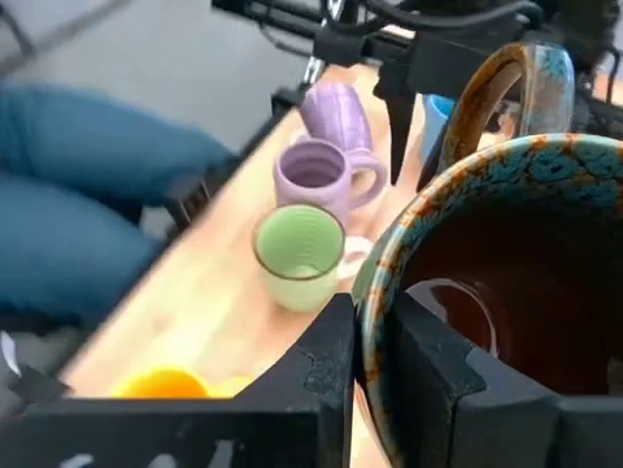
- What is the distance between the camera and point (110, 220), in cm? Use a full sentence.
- Point (110, 220) lies at roughly 67.1 centimetres from the camera.
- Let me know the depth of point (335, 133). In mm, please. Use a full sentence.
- The z-distance from the camera to point (335, 133) is 541 millimetres.
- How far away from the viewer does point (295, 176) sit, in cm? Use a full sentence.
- The estimated depth of point (295, 176) from the camera is 47.5 centimetres.
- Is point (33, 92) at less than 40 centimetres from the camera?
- No.
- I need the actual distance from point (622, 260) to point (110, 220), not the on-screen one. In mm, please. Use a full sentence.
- The real-world distance between point (622, 260) and point (110, 220) is approximately 682 millimetres.
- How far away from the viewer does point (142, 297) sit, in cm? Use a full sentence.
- Point (142, 297) lies at roughly 48.3 centimetres from the camera.
